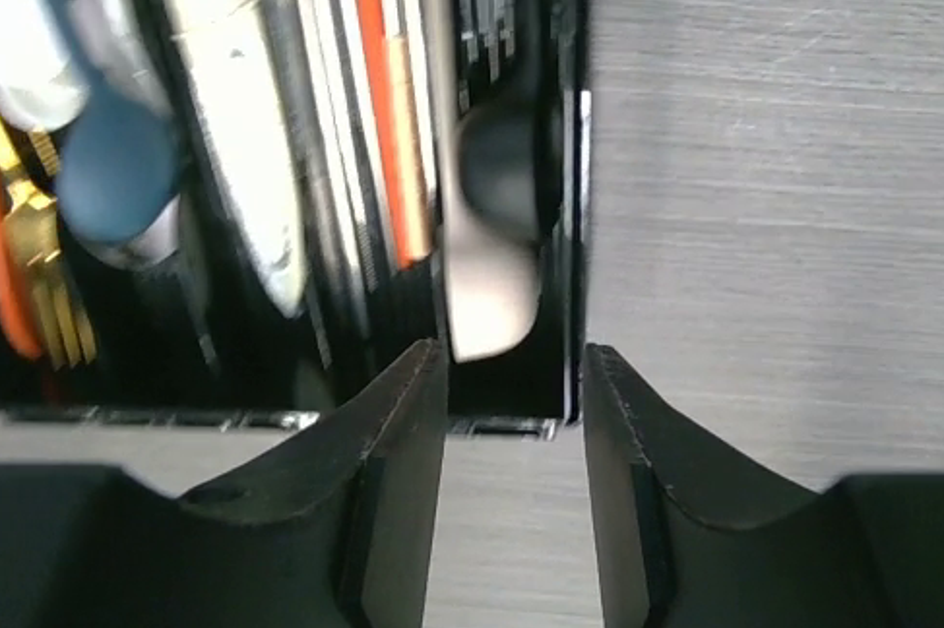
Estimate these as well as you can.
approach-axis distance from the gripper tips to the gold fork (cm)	7
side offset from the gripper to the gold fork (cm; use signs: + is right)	-16
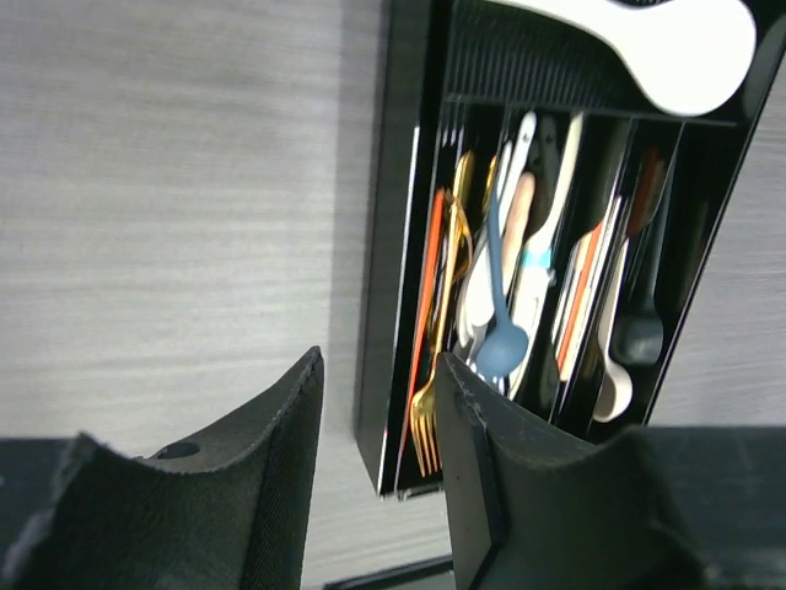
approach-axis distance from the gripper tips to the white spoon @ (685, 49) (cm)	19
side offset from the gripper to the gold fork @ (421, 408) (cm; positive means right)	2
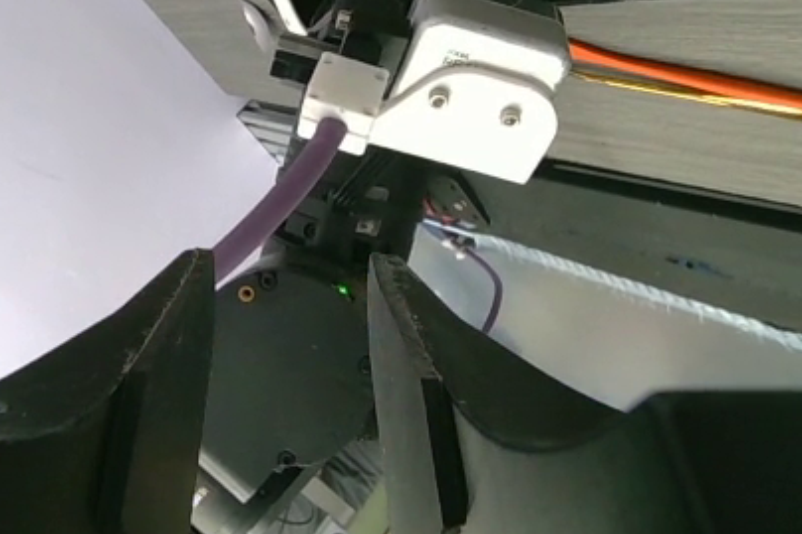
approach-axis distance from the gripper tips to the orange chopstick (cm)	18
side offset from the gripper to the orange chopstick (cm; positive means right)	19
